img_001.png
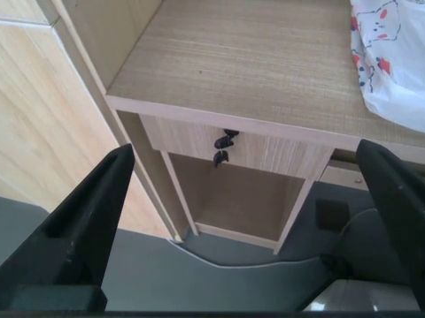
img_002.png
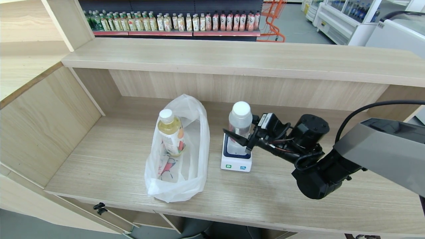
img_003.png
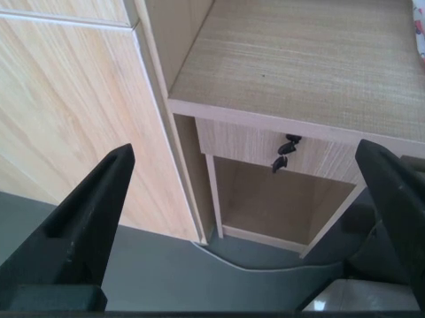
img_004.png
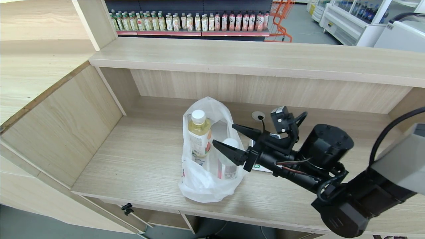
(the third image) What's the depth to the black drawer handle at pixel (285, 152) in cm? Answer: Somewhere near 41 centimetres.
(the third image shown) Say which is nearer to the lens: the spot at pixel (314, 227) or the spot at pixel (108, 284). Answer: It's the spot at pixel (314, 227).
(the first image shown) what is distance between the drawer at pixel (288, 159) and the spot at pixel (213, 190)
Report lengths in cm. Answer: Roughly 55 centimetres in a straight line.
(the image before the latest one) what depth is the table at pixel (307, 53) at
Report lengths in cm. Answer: Maybe 43 centimetres.
